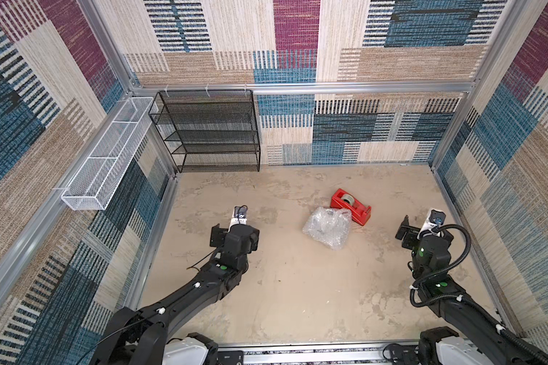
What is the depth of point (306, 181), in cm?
118.2
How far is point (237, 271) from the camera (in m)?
0.668
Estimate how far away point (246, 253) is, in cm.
68.7
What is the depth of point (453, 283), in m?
0.635
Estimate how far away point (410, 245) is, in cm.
77.6
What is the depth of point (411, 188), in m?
1.145
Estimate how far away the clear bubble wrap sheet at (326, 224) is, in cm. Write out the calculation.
Actual size ~ 15.2 cm
Edge pixels: (306, 217), (346, 232)
Apparent size = sqrt((346 - 306)**2 + (232 - 217)**2) = 43 px
Focal length ~ 270 px
Depth = focal length * actual size / apparent size = 270 * 15.2 / 43 = 95.4 cm
